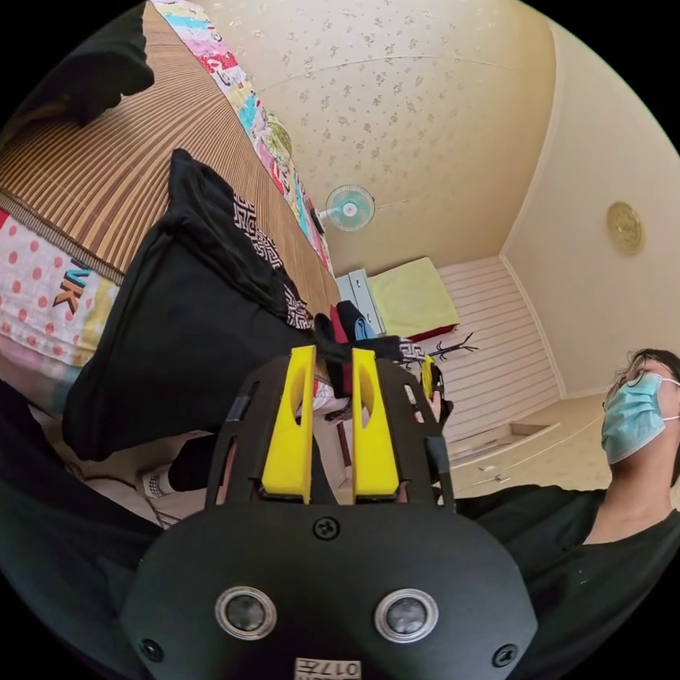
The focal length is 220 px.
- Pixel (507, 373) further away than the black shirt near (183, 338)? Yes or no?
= yes
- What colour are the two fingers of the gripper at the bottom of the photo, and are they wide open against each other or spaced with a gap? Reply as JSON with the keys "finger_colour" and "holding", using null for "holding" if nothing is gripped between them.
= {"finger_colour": "yellow", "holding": null}
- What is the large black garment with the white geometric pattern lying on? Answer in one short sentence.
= It is lying on a brown striped mat on the bed.
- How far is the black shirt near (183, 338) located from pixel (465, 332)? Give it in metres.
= 3.54
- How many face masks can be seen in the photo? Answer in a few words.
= One face mask.
